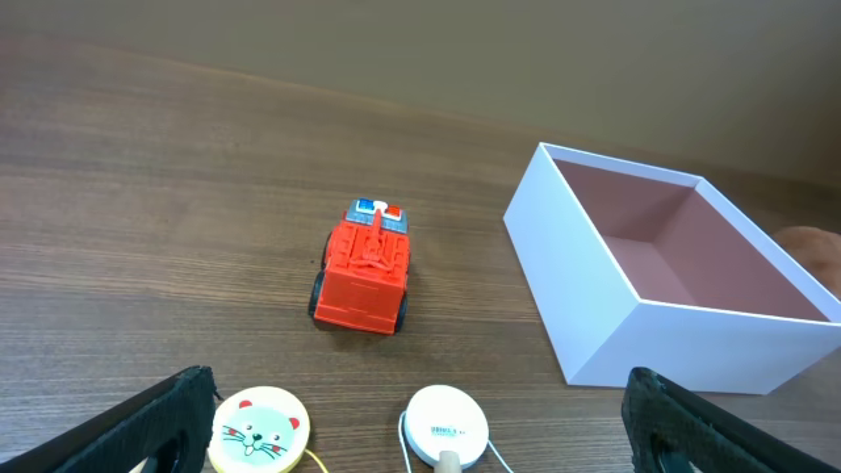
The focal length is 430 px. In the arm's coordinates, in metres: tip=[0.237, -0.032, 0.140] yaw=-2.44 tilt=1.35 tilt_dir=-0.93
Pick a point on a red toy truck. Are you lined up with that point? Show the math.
Red toy truck: at (364, 268)
Spot straight below the gripper: below the image
Offset right in the image ≈ -0.010 m
Offset up in the image ≈ 0.126 m
Image right, in the arm's axes = (cos(yaw), sin(yaw)) = (cos(-2.44), sin(-2.44)) = (-0.764, -0.645)
Image up, in the arm's axes = (-sin(yaw), cos(yaw)) = (0.645, -0.764)
Move = offset right × image right + offset up × image up = -0.010 × (-0.764, -0.645) + 0.126 × (0.645, -0.764) = (0.089, -0.090) m
Goal = tip + move = (0.237, -0.032) + (0.089, -0.090) = (0.326, -0.122) m
Length of the move = √(0.089² + (-0.090)²) = 0.127 m
Lined up (within 0.02 m)? 0.127 ≥ 0.02, so no
